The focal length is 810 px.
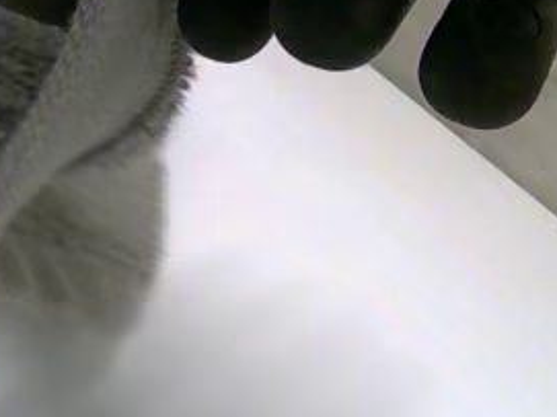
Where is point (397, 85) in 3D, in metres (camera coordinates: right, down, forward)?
(0.095, -0.100, 0.650)

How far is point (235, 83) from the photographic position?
1.683ft

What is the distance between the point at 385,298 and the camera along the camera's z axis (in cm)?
44.6

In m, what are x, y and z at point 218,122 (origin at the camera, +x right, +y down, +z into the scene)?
(-0.035, -0.051, 0.475)

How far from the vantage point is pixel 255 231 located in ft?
1.42

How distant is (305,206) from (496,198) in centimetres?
18.4

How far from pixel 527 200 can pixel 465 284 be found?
14.1 centimetres

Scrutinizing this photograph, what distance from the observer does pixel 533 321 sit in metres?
0.50

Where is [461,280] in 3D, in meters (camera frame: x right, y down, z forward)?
(0.107, 0.041, 0.492)

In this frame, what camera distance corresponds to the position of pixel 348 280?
44.1 cm

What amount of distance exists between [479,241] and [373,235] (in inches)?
3.54

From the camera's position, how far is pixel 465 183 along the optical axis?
0.58 m

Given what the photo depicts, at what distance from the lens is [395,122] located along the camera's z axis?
592 millimetres

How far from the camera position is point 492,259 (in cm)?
52.1

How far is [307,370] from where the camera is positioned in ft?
1.26
